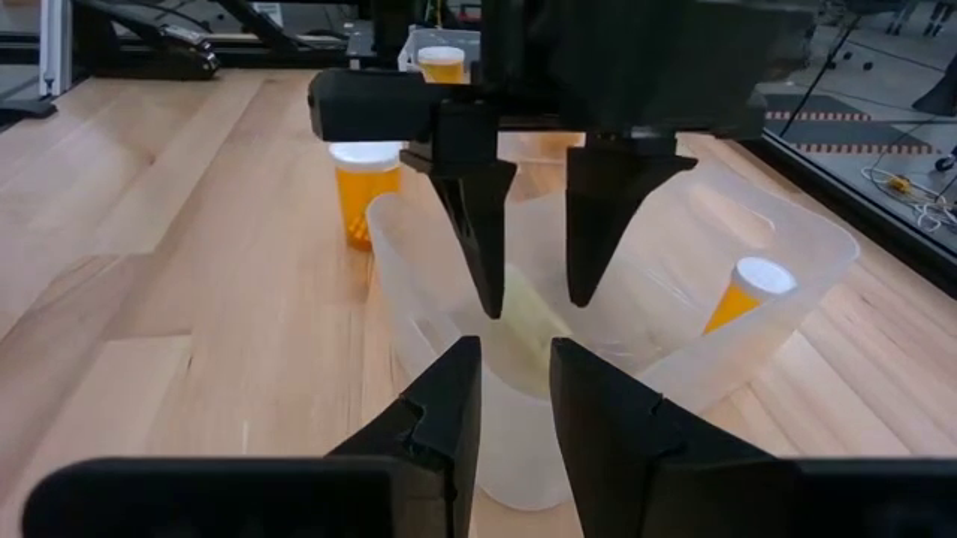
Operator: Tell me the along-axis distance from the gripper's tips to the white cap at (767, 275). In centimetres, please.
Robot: 11 cm
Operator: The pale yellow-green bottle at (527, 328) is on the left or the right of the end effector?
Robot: Right
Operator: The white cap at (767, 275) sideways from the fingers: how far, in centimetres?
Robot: 13 cm to the right
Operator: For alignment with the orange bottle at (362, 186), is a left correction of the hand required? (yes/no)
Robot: Yes
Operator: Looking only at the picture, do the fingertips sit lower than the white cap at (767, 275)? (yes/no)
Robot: Yes
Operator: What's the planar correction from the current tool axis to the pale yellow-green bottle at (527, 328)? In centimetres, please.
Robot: 2 cm to the right, 7 cm down
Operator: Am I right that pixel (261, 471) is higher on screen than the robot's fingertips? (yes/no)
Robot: No
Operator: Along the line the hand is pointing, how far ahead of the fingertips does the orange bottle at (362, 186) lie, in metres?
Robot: 0.20 m
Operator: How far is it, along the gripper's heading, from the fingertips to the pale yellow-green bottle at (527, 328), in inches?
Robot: 6 in
